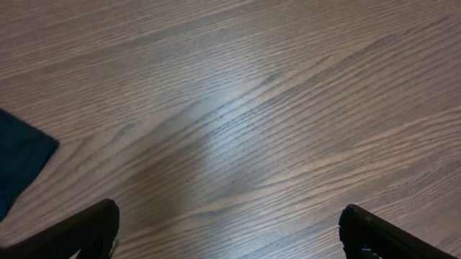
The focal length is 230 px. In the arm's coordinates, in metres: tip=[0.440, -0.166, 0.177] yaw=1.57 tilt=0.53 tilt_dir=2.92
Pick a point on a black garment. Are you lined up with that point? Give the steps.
Black garment: pixel (27, 147)
Spot straight below the gripper: (210, 168)
Offset right in the picture: about -0.197 m
Offset up in the picture: about 0.024 m
Picture right, in the arm's axes = (cos(yaw), sin(yaw)) = (cos(1.57), sin(1.57)) = (0.001, 1.000)
Picture up, in the arm's axes = (-sin(yaw), cos(yaw)) = (-1.000, 0.001)
Move = offset right * picture right + offset up * picture up = -0.197 * (0.001, 1.000) + 0.024 * (-1.000, 0.001) = (-0.024, -0.197) m
Goal = tip + move = (0.440, -0.166) + (-0.024, -0.197) = (0.416, -0.363) m
Length of the move = sqrt((-0.024)^2 + (-0.197)^2) = 0.198 m
Lined up (within 0.02 m)? 0.198 >= 0.02, so no
